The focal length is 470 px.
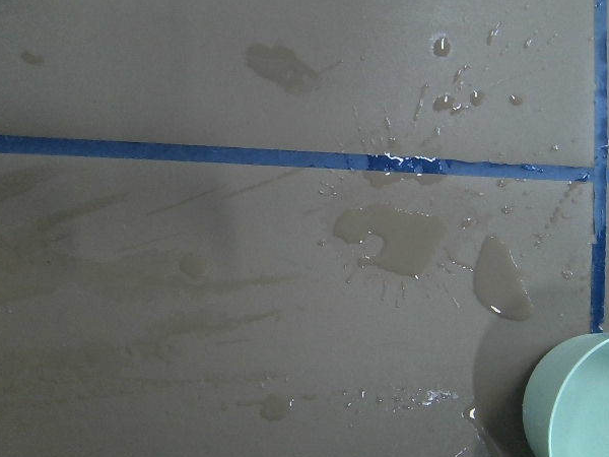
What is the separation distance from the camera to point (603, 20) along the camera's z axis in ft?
1.041

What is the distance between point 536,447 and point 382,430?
0.302 feet

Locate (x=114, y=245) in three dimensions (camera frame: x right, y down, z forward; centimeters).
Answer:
(-10.9, 1.0, 27.2)

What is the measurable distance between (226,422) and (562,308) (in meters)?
0.229

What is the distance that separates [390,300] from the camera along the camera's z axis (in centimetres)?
29.5

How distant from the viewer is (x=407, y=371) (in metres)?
0.296

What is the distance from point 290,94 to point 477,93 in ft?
0.397

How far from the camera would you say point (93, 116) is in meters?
0.272

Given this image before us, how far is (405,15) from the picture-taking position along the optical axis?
0.978 ft

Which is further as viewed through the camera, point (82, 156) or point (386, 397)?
point (386, 397)

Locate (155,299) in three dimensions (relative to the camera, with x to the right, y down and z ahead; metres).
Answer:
(-0.086, 0.041, 0.275)

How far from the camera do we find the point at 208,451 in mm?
278

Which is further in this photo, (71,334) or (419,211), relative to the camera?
(419,211)

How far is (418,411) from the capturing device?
29.6cm

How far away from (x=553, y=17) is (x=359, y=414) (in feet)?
0.945

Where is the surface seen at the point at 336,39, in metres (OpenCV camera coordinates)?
(0.020, -0.116, 0.292)

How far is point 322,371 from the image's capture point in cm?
28.8

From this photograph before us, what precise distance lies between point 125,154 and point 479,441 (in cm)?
28.3

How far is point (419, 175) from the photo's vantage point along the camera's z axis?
0.298 metres

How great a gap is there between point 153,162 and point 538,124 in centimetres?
24.6

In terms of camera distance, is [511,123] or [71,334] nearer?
[71,334]
